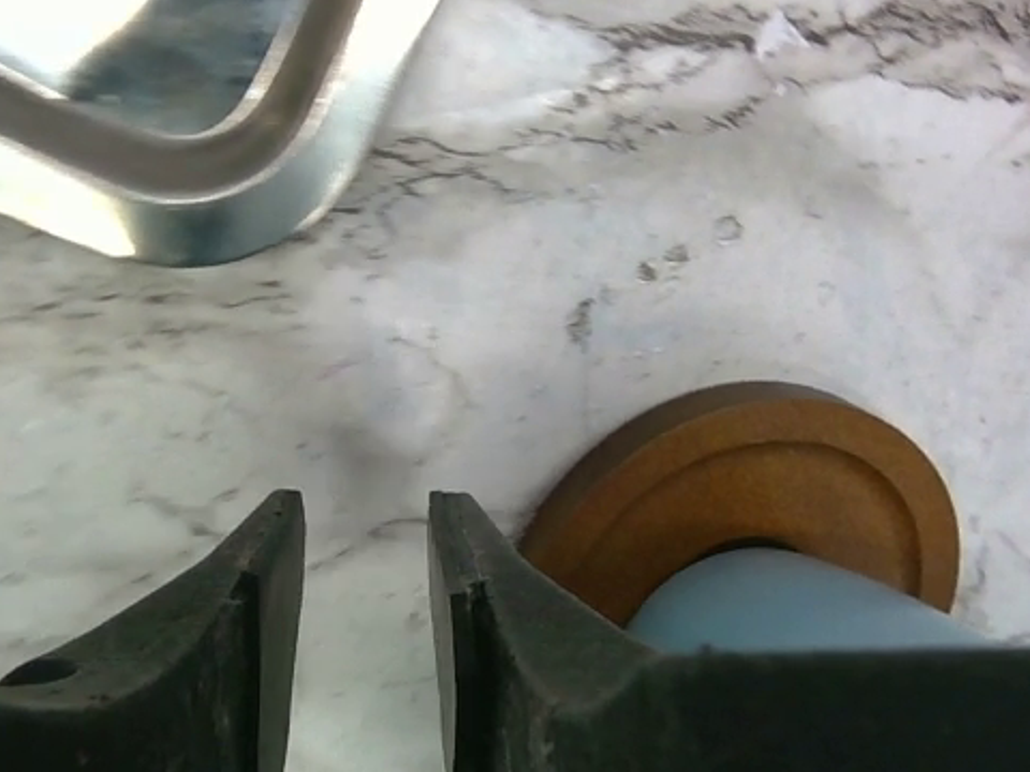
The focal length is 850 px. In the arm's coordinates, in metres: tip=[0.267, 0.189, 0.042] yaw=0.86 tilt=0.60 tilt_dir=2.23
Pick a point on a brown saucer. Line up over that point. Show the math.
Brown saucer: at (760, 462)
Spot straight below the gripper: (351, 452)
Offset right in the image ≈ 0.087 m
Offset up in the image ≈ -0.004 m
Image right, in the arm's axes = (cos(yaw), sin(yaw)) = (cos(0.86), sin(0.86)) = (0.652, 0.758)
Image up, in the arm's axes = (-sin(yaw), cos(yaw)) = (-0.758, 0.652)
Move = offset right · image right + offset up · image up = 0.087 · (0.652, 0.758) + (-0.004) · (-0.758, 0.652) = (0.060, 0.063) m
New position = tip + move = (0.267, 0.189) + (0.060, 0.063) = (0.327, 0.252) m
Length of the move = √(0.060² + 0.063²) = 0.087 m
Already lined up (within 0.02 m)? 0.087 ≥ 0.02, so no
